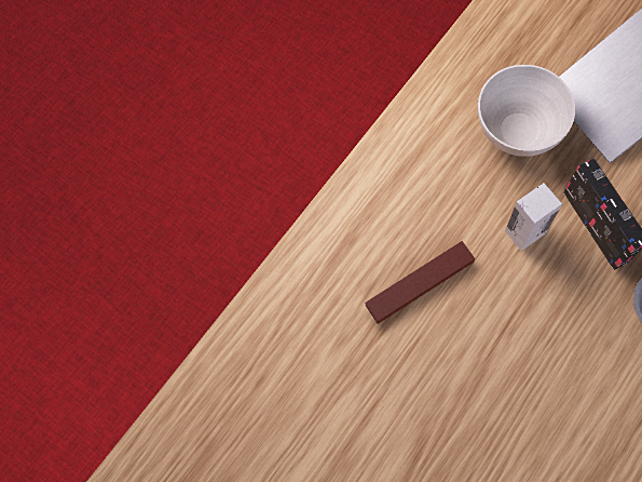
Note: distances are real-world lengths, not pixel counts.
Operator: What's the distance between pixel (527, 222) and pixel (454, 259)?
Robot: Approximately 4.1 in
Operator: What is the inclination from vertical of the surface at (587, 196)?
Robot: Approximately 0°
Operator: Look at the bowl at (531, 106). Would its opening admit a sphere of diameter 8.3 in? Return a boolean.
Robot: False
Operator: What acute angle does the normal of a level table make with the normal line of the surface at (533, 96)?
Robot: Approximately 52°
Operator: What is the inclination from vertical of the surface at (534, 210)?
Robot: Approximately 89°
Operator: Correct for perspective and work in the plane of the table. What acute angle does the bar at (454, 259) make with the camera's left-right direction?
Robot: Approximately 31°
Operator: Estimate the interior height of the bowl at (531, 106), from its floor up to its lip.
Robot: Approximately 2.4 in
